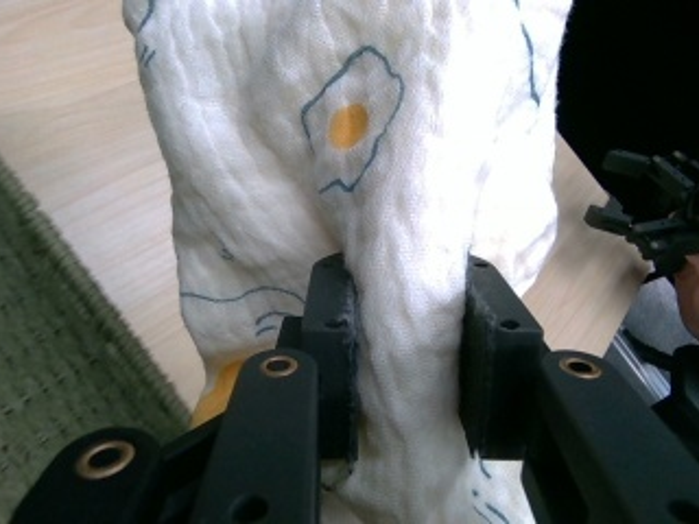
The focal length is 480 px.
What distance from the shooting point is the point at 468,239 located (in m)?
0.089

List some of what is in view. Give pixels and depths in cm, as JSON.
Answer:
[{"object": "cloth", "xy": [354, 186], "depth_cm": 9.2}]

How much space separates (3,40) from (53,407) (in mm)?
245

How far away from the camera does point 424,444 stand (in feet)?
0.293

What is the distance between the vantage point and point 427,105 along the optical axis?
0.084 m

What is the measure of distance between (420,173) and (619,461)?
0.053 meters

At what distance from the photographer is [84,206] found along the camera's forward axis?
11.94 inches

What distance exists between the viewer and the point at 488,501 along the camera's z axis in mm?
99

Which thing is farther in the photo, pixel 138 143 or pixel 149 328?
pixel 138 143

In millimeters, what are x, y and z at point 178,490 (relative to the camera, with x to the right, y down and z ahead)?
(-23, 31, 64)

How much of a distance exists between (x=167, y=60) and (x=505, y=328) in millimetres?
86

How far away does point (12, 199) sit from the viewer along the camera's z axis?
0.181 m

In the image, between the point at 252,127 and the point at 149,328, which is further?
the point at 149,328

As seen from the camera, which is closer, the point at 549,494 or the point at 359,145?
the point at 549,494

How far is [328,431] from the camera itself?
0.081m

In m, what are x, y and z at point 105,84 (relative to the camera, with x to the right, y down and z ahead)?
(-0.174, -0.127, 0.340)

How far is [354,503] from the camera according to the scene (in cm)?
9.4

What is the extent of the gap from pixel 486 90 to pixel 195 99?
60mm
